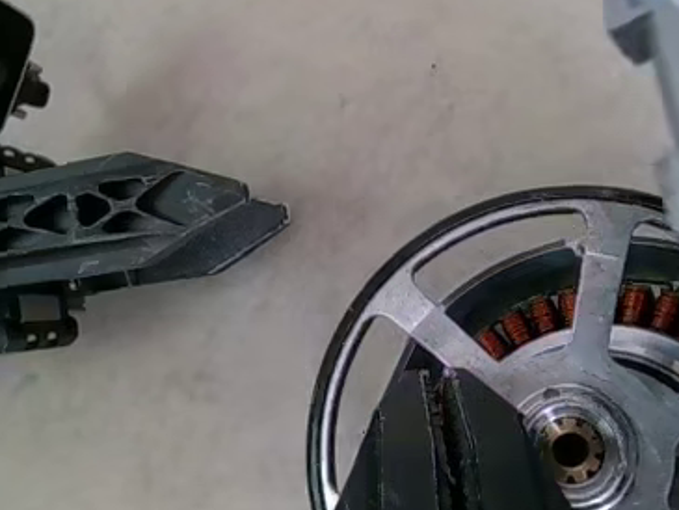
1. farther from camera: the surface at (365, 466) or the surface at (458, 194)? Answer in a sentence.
The surface at (458, 194), it's more distant.
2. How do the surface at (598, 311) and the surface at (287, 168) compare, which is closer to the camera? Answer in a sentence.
The surface at (598, 311) is nearer the lens.
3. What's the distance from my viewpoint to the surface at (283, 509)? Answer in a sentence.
The depth is 18.0 centimeters.
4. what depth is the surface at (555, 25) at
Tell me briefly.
Approximately 19.7 centimeters.
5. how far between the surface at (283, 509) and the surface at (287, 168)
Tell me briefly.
About 9.7 centimeters, straight-line.
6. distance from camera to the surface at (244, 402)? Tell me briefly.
Roughly 19.8 centimeters.
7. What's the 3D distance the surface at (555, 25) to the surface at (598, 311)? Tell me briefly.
Somewhere around 12.0 centimeters.
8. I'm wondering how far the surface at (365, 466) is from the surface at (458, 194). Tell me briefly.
About 12.0 centimeters apart.
